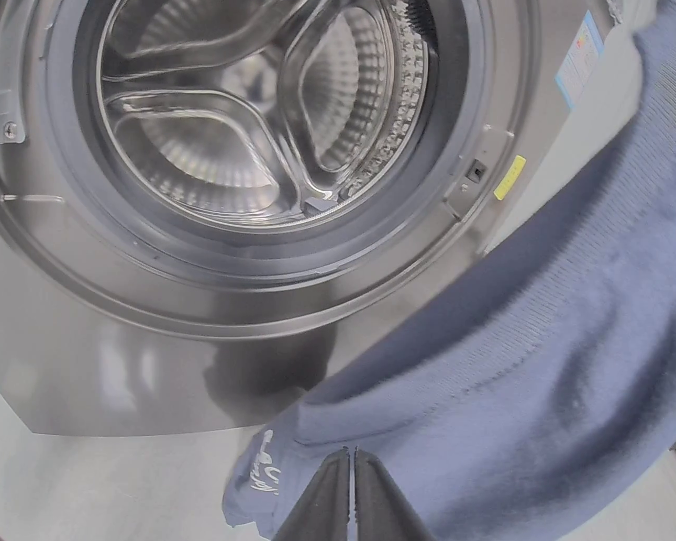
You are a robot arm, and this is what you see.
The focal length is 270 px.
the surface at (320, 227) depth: 30 centimetres.
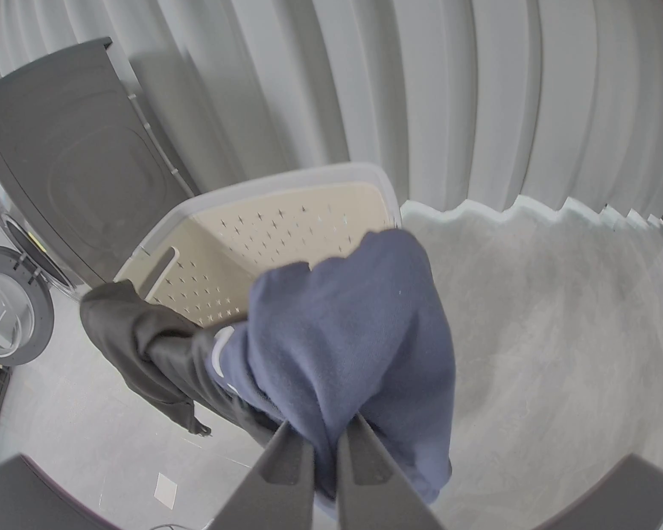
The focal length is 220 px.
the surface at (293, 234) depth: 37 centimetres.
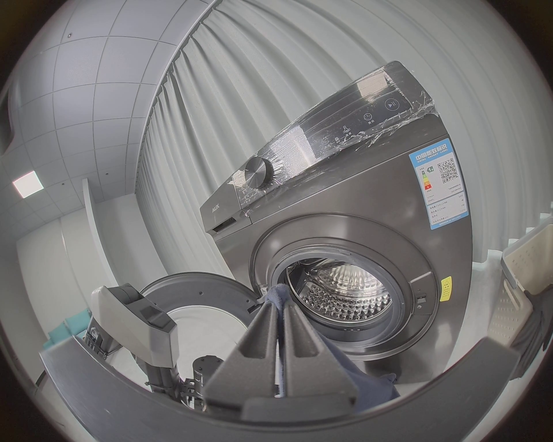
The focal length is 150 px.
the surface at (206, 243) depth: 145 centimetres.
